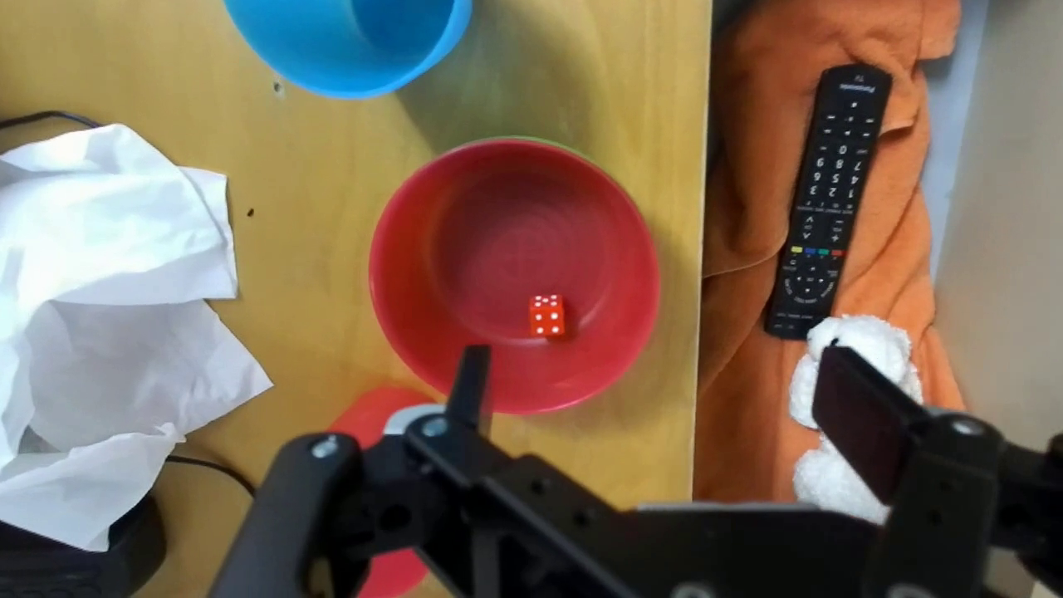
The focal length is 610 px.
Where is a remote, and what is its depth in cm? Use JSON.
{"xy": [830, 199], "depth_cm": 46.5}
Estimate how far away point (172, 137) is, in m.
0.288
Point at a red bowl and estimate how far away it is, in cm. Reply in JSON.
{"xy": [581, 374], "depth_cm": 27.6}
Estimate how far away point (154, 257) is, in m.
0.283
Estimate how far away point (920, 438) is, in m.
0.119
